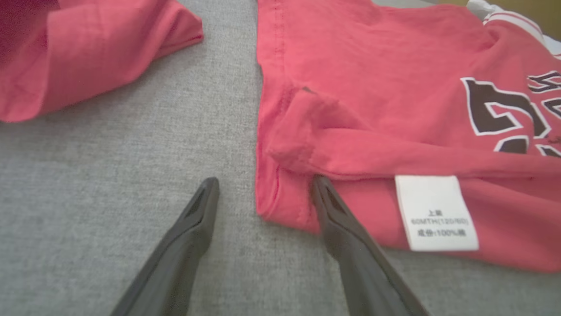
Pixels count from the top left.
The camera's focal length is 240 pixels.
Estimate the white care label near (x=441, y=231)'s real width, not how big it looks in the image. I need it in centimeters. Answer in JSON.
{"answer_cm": 2.7}
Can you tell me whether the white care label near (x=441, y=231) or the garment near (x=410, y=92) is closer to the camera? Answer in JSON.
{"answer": "white care label"}
